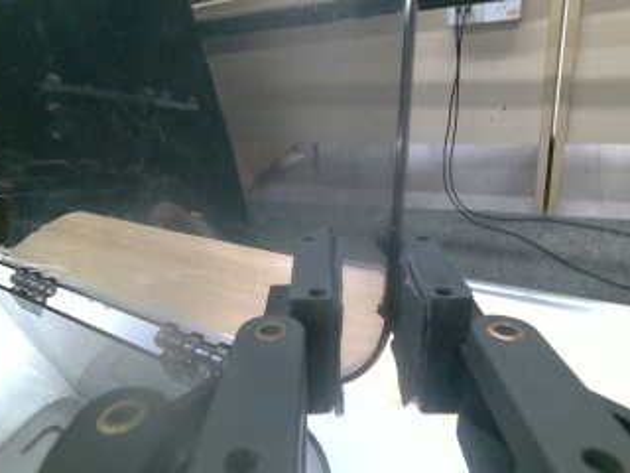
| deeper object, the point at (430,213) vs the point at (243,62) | The point at (430,213) |
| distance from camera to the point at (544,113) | 1119 millimeters |
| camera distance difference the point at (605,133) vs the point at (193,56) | 962 millimeters |
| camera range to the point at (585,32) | 972 millimeters |
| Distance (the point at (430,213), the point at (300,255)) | 1417 millimeters |
